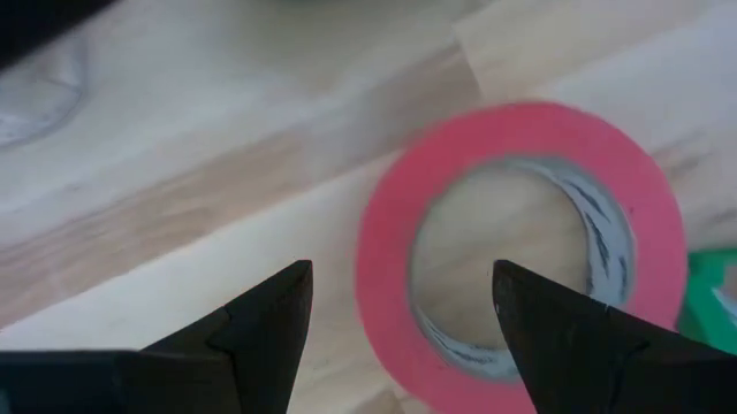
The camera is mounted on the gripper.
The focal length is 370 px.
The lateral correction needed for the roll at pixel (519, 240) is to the right.
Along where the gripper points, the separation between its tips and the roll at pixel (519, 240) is 1.8 inches.
